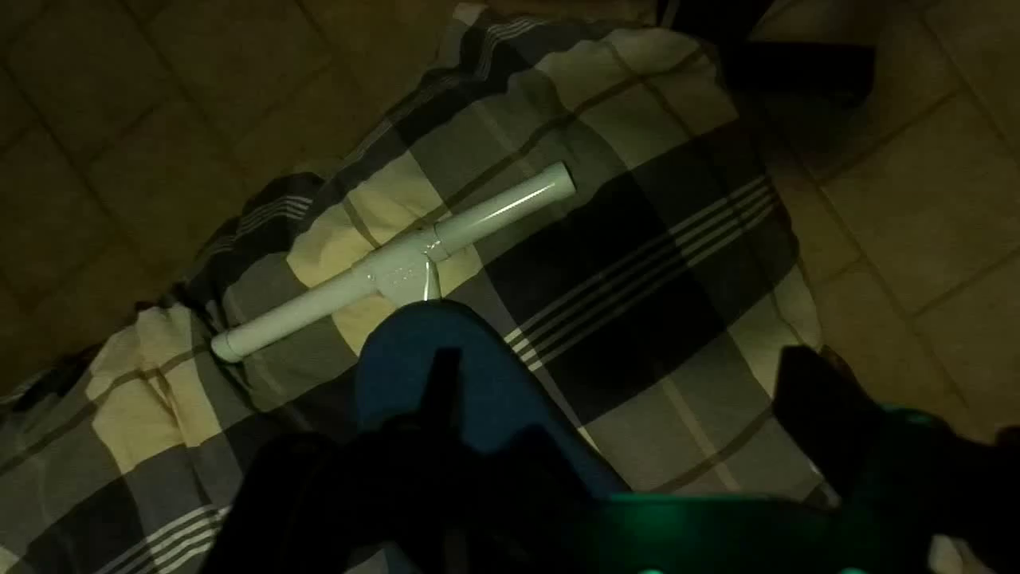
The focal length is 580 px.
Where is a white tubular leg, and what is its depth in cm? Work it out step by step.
Location: (398, 262)
Edges: (226, 360), (573, 194)
Size in pixels = sqrt((573 - 226)**2 + (360 - 194)**2) = 385 px
True size ~ 34.3 cm
Distance = focal length * true size / size in pixels = 580 * 34.3 / 385 = 51.7 cm
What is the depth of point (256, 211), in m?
0.625
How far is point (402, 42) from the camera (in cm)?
115.9
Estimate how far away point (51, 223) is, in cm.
130.3
